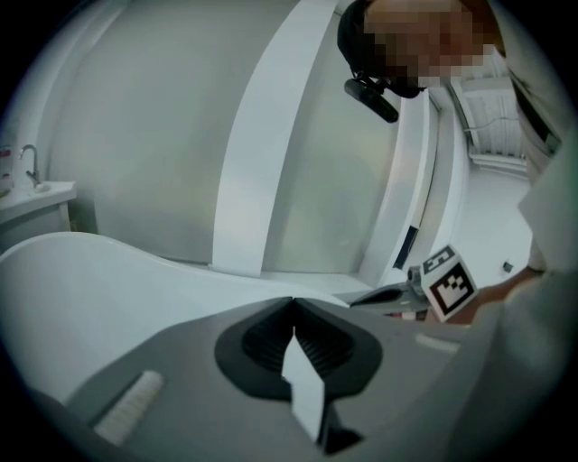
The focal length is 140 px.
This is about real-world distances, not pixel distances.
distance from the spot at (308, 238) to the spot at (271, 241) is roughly 9 in
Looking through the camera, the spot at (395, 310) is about 6 in away.
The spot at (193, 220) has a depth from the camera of 22 in.
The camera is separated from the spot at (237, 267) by 21 in.
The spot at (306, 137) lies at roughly 24 in from the camera.
